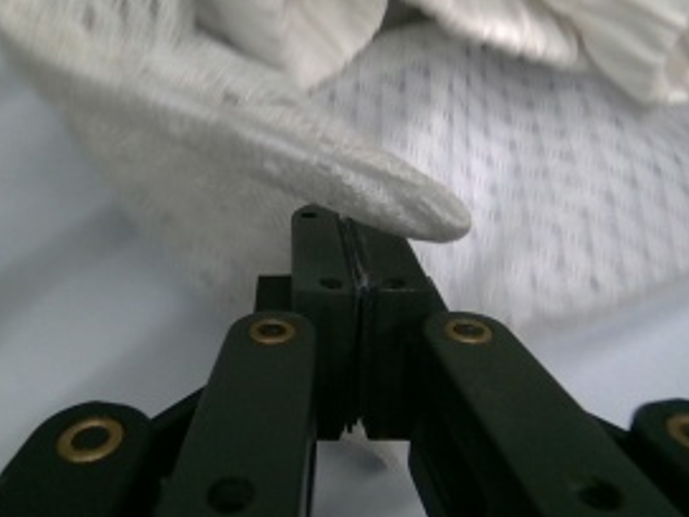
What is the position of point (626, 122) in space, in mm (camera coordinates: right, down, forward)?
(75, -36, 151)

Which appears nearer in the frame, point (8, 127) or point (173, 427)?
point (173, 427)

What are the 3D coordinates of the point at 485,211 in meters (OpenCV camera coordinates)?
(0.031, -0.011, 0.127)

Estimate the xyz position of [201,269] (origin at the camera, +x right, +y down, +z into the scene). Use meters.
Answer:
(-0.027, 0.002, 0.103)

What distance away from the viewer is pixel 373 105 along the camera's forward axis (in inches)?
4.92

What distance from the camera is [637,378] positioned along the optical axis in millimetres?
125

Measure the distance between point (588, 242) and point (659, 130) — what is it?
0.142ft

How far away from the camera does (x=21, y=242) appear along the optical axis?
11.1 cm

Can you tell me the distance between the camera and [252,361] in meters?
0.064

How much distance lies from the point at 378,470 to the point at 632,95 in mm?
120

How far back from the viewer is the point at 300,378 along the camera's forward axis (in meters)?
0.062

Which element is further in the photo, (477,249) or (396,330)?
(477,249)

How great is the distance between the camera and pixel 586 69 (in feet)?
0.512

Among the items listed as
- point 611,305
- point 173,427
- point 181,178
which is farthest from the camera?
point 611,305

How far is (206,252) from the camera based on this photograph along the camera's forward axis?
10.2 cm

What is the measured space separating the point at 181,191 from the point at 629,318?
0.336 feet

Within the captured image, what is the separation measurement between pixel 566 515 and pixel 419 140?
0.091 meters

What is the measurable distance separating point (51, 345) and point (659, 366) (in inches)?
5.10

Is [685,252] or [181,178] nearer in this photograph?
[181,178]

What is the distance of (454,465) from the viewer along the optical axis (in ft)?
0.224

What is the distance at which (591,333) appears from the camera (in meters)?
0.126

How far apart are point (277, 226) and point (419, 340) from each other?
0.042 metres

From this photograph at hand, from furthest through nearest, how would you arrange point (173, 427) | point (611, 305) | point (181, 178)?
point (611, 305), point (181, 178), point (173, 427)
